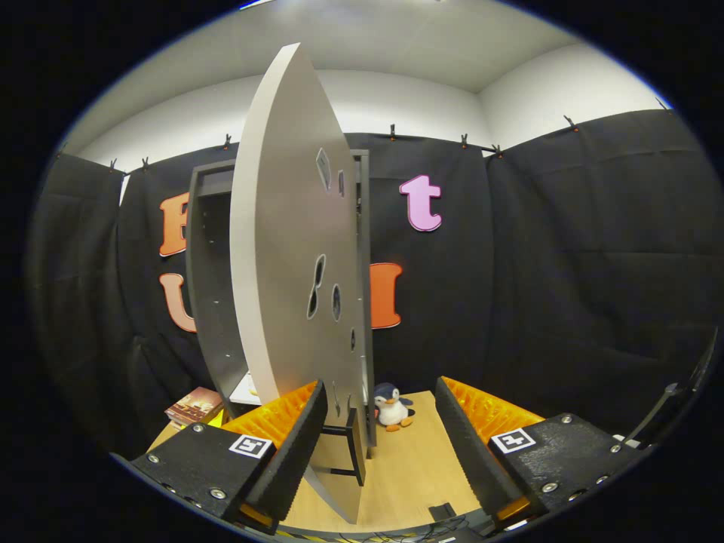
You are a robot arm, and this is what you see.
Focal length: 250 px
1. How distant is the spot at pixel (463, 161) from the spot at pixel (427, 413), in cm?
About 131 centimeters apart.
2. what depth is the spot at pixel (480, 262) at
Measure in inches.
About 42 inches from the camera.
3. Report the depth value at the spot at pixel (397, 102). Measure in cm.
About 109 centimeters.
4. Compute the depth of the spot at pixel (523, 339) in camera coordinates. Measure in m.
Depth: 0.88 meters.
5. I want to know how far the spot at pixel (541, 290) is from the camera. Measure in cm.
Its depth is about 81 centimeters.
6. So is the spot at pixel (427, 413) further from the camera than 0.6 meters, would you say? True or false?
true
